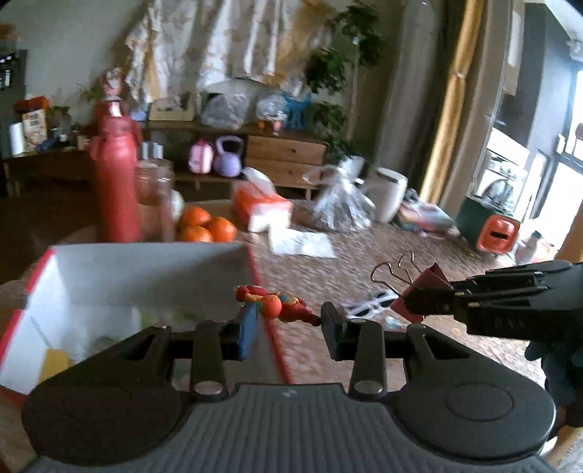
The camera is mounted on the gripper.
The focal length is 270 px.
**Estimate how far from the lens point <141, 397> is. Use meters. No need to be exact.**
Around 0.05 m.

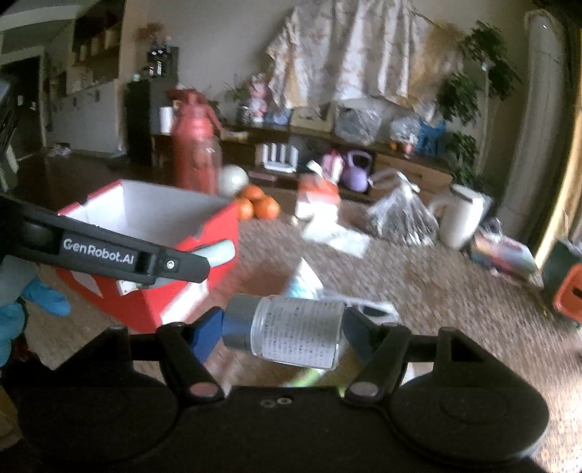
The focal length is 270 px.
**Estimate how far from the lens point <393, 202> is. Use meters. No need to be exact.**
Around 0.56 m.

